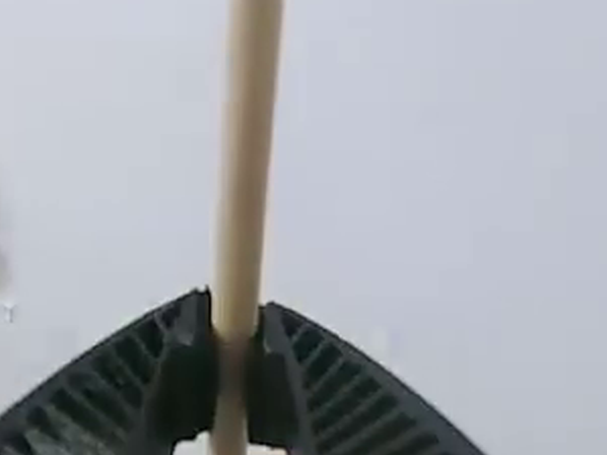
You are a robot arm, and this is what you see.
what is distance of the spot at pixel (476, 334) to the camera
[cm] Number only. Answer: 51.6
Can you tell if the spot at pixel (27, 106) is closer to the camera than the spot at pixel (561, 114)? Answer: No
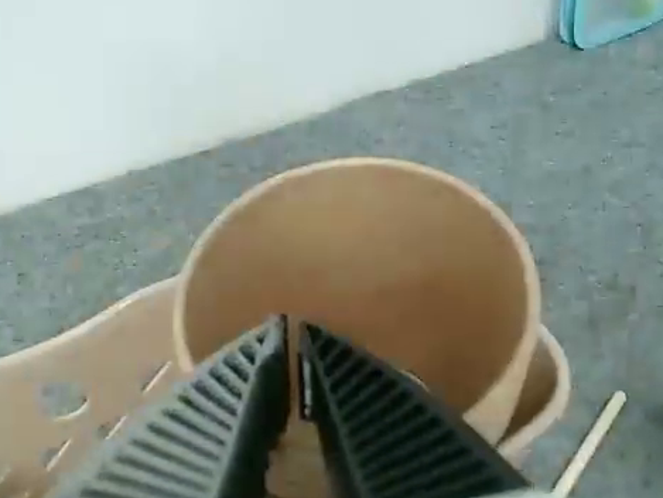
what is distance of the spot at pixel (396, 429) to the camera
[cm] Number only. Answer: 9.3
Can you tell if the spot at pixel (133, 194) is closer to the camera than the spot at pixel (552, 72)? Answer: Yes
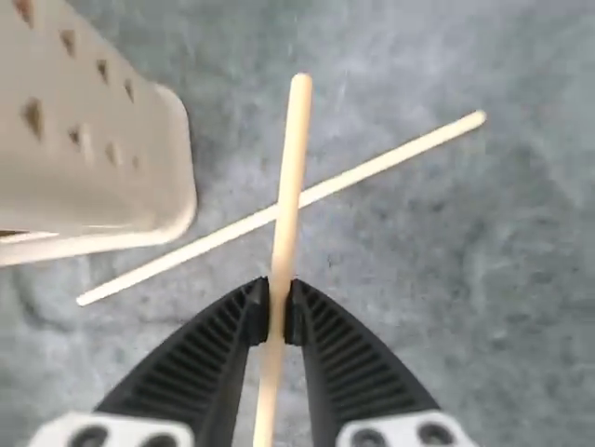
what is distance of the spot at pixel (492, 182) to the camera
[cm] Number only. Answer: 17.6
